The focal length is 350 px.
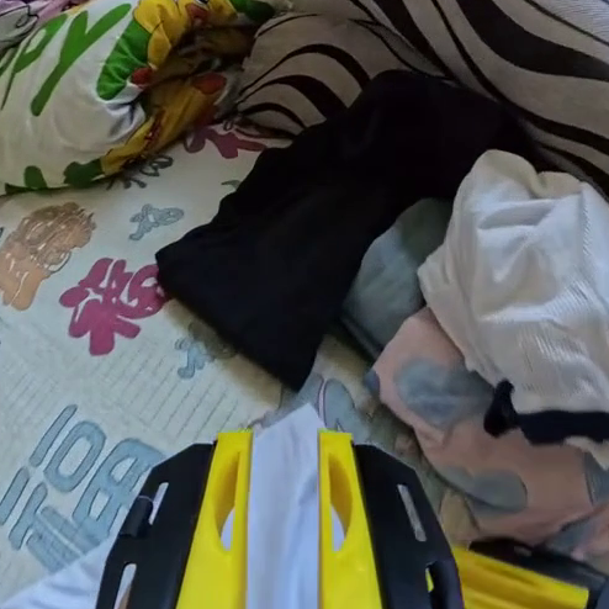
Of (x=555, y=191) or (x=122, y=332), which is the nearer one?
(x=555, y=191)

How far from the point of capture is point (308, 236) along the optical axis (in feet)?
1.157

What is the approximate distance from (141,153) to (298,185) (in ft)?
1.110

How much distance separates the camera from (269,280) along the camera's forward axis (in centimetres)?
34.3

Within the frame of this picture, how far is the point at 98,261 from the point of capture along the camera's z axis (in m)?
0.429

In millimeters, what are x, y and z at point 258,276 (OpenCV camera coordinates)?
(-45, -28, 350)

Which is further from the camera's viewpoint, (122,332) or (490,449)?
(122,332)

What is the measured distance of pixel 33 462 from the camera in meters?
0.252

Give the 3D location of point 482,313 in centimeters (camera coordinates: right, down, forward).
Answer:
(11.9, 0.0, 22.1)

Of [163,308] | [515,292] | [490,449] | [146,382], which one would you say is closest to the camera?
[515,292]

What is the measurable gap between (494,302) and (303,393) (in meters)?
0.188

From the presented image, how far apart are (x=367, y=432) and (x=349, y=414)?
0.078ft

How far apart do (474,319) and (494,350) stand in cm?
2.7

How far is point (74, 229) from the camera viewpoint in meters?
0.477

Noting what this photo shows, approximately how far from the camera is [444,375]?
270 mm

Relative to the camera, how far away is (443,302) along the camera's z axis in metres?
0.274

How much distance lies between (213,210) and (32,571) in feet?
1.619

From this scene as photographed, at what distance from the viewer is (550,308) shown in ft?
0.608

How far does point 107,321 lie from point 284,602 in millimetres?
347

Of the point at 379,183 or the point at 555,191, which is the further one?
the point at 379,183

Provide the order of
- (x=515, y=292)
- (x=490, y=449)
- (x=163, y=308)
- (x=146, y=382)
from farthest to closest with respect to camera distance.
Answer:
(x=163, y=308), (x=146, y=382), (x=490, y=449), (x=515, y=292)

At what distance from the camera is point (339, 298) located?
32.5 centimetres

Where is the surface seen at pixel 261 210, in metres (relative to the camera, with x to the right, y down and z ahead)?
(-0.048, -0.113, 0.415)
